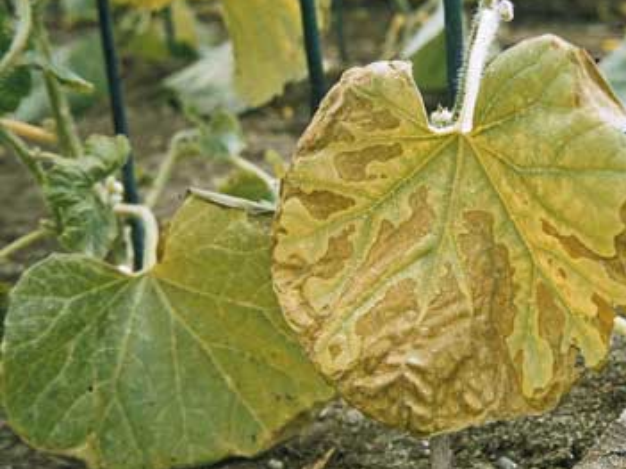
- Can I get the width of the brown necrotic spot at <320, 200>? [cm] Tell me briefly.
- Close to 1.1 cm.
- Whats the length of the brown necrotic spot at <320, 200>
[cm] Tell me briefly.
- It measures roughly 2.4 cm.
- is the large yellow diseased leaf at <462, 239> thinner than 10 cm across
Answer yes or no.
- No
- Grasp planning: width of the hairy plant stem at <57, 98>? [cm] Tell me briefly.
- Looks like 0.8 cm.
- Any idea how far the garden stake at <120, 120> is from the brown necrotic spot at <320, 200>? [cm] Tell me briefly.
- Just about 23.4 cm.
